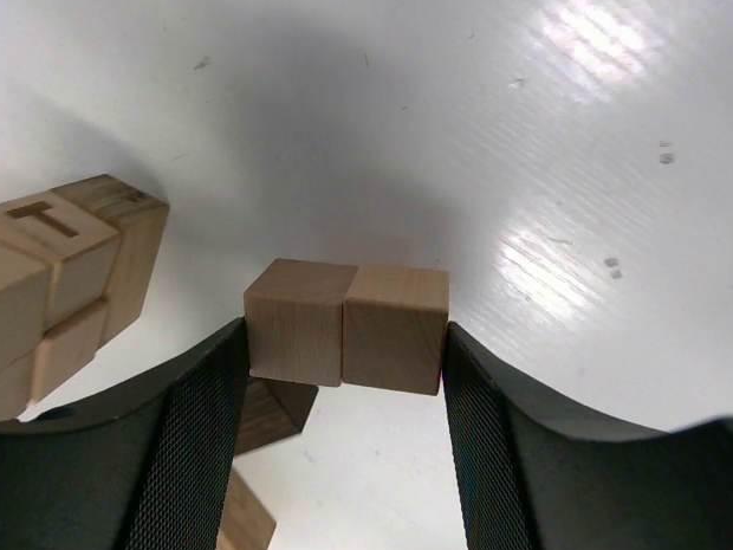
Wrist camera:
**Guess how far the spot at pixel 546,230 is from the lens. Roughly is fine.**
17 cm

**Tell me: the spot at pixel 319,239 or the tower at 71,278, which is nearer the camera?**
the tower at 71,278

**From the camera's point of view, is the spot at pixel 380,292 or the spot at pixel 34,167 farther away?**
the spot at pixel 34,167

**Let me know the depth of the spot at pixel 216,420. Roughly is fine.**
11 cm

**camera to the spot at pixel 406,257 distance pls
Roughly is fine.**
18 cm

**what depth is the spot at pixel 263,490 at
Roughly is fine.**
24 cm

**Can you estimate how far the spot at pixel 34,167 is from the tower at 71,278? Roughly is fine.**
8 cm

